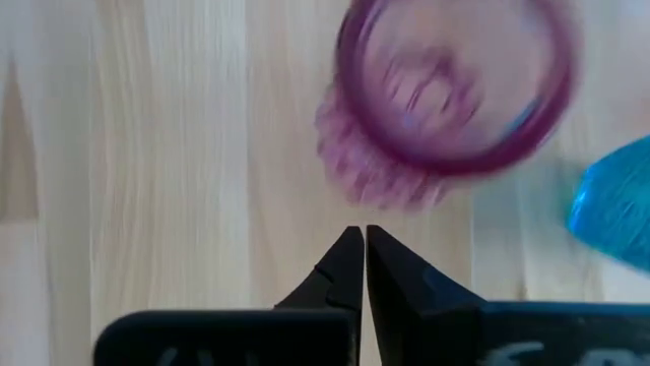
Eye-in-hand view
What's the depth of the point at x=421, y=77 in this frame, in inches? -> It's 7.2 inches away.
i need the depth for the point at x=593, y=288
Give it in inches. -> About 7.7 inches.
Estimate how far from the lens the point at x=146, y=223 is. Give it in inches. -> It's about 6.7 inches away.
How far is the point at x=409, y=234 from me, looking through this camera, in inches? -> The depth is 7.7 inches.
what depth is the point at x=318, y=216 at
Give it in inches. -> 6.5 inches from the camera.
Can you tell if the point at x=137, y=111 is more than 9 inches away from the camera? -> no
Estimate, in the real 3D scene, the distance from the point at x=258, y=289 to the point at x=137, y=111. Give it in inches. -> About 4.4 inches.
